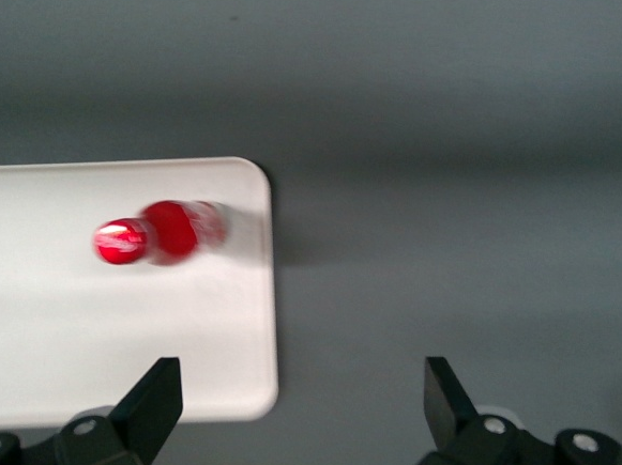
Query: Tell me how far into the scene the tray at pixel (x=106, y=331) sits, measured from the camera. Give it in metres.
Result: 0.429 metres.
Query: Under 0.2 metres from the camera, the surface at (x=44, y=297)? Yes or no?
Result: No.
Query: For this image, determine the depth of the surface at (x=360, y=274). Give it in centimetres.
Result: 42.7 centimetres.
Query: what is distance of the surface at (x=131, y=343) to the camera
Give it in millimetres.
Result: 430 millimetres.
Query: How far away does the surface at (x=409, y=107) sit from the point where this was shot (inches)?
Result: 16.5 inches.
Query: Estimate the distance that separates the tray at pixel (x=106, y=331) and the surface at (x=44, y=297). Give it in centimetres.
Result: 7.2 centimetres.
